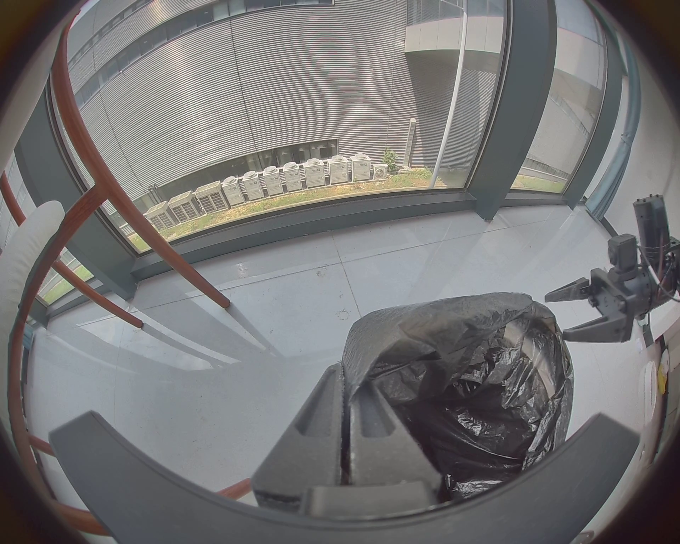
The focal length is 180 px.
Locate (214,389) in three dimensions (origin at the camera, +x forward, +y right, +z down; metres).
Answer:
(0.319, -0.280, 0.259)

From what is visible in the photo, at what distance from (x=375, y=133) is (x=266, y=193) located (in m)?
0.386

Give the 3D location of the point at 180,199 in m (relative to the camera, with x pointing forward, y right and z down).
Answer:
(0.439, -0.500, -0.231)

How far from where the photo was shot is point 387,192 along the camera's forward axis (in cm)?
64.1

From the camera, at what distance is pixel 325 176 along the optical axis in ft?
1.785

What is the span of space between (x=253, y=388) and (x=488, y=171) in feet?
3.390

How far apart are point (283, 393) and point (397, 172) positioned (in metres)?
0.733

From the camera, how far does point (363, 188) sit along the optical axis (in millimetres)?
611

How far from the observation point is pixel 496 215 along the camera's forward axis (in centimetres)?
68.8

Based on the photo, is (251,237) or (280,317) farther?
(251,237)

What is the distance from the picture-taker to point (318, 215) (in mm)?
573

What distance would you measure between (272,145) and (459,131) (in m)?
0.647

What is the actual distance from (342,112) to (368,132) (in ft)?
0.332

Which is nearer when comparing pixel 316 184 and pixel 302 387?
pixel 302 387

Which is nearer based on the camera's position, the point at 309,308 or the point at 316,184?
the point at 309,308

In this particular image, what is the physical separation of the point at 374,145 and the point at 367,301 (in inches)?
18.63

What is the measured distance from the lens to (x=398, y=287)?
47.0cm

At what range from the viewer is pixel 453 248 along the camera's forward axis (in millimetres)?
555

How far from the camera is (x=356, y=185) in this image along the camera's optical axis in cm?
59.6

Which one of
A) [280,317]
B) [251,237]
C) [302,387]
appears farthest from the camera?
[251,237]

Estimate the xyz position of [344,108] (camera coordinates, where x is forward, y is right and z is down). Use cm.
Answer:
(39.2, 1.3, -44.1)

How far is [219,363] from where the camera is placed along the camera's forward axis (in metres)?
0.354

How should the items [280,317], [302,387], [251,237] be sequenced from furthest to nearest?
[251,237], [280,317], [302,387]
